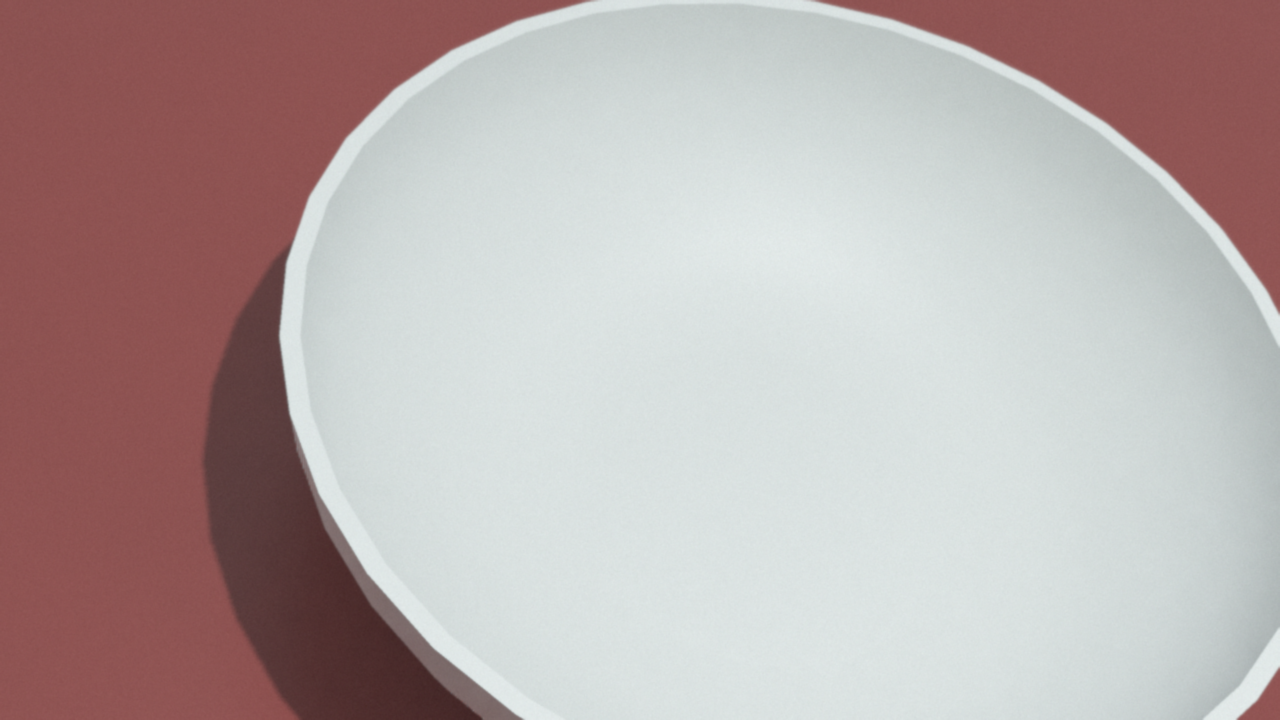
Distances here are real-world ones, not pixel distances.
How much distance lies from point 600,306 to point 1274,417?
0.118 metres

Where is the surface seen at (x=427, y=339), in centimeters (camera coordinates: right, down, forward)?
(-3.6, -0.3, 34.4)

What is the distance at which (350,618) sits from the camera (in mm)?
324

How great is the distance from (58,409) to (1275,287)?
0.783 feet

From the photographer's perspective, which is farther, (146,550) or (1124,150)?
(1124,150)

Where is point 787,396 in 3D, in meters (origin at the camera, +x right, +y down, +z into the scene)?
(0.026, 0.007, 0.365)

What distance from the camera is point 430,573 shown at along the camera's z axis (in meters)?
0.314

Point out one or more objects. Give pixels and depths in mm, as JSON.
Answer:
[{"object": "bowl", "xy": [784, 383], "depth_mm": 367}]

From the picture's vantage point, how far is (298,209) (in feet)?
1.238

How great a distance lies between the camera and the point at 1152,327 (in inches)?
14.19

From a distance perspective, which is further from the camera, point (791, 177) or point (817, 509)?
point (791, 177)

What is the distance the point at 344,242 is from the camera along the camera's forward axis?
328 mm

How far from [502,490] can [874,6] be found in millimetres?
164

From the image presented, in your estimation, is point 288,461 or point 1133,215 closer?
point 288,461

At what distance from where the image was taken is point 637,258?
1.224 ft

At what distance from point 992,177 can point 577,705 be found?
0.435 feet

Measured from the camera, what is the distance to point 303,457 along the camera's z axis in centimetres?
29.1

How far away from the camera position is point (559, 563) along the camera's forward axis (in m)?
0.333
